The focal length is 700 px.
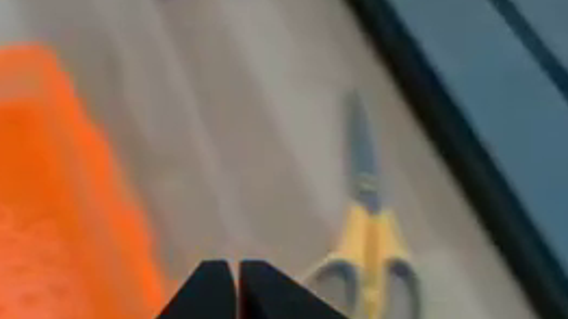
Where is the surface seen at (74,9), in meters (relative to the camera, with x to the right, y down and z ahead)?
(-0.144, -0.103, 0.469)

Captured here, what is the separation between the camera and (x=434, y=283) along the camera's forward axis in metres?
0.43

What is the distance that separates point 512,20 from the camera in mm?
2304

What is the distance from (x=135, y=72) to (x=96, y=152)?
9.3 centimetres

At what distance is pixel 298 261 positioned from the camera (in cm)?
41.0

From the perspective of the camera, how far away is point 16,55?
0.40m

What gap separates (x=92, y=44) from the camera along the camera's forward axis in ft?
1.50

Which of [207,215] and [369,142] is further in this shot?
[369,142]

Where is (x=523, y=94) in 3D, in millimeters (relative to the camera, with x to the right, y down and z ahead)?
(653, -179, 2111)

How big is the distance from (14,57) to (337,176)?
0.698 feet

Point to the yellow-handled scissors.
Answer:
(367,254)

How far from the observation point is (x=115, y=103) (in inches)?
17.07

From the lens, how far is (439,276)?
0.44 m

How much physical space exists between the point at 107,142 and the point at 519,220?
258 mm

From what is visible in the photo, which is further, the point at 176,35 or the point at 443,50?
the point at 443,50

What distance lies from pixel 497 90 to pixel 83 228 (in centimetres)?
186.6

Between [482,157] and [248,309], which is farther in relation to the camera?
[482,157]

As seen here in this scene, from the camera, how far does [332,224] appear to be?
0.43m
